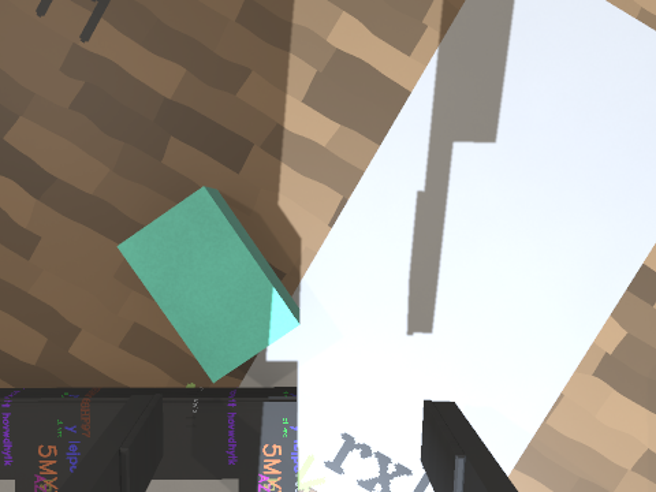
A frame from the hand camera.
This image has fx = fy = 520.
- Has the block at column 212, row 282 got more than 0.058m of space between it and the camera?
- yep
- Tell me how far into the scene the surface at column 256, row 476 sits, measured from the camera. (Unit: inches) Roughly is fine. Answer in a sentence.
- The camera sees the surface at column 256, row 476 at a depth of 6in.
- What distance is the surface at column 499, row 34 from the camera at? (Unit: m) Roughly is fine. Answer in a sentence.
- The estimated depth of the surface at column 499, row 34 from the camera is 0.15m.
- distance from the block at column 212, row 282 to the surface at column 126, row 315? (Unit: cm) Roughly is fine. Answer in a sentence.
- The vector from the block at column 212, row 282 to the surface at column 126, row 315 has a length of 4cm.
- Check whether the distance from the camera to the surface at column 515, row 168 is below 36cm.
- yep
